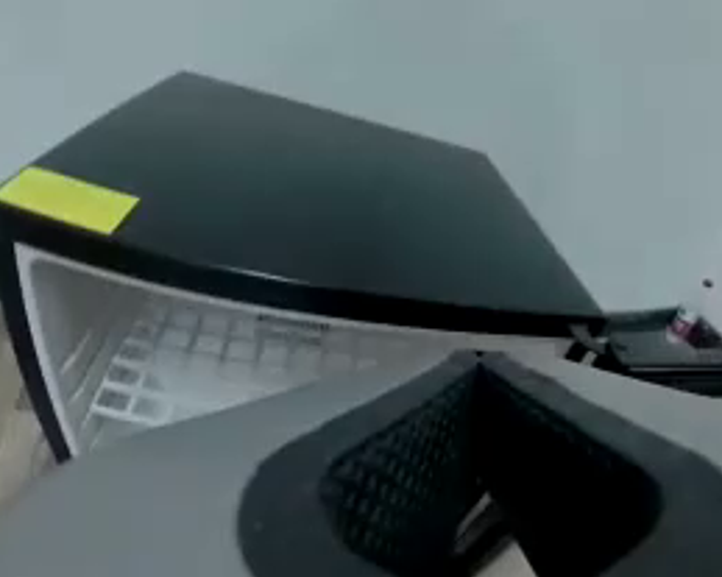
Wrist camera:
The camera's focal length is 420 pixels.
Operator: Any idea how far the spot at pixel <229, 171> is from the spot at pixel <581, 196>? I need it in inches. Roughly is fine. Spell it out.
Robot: Twenty-five inches
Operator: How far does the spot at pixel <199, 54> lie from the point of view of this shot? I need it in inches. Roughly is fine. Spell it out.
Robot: Nineteen inches
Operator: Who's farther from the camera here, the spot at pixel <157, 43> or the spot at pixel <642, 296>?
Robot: The spot at pixel <642, 296>
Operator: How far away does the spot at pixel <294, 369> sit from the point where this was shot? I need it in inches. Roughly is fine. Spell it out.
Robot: Twenty inches
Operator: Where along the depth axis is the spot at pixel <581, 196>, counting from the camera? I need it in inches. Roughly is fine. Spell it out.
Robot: Twenty-seven inches
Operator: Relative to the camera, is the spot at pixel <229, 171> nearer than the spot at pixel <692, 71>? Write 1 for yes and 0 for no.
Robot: 1
